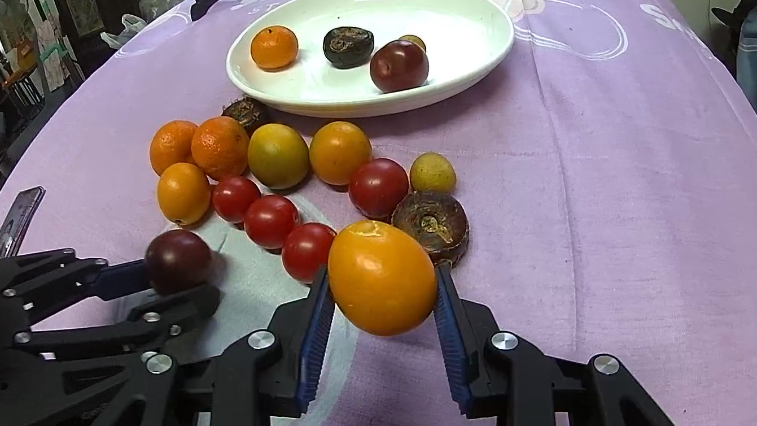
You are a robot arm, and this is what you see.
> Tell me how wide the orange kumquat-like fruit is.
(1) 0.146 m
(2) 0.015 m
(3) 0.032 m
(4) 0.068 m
3
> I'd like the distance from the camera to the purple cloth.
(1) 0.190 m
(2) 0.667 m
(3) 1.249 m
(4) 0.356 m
1
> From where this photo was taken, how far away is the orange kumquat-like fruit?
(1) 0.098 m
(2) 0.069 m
1
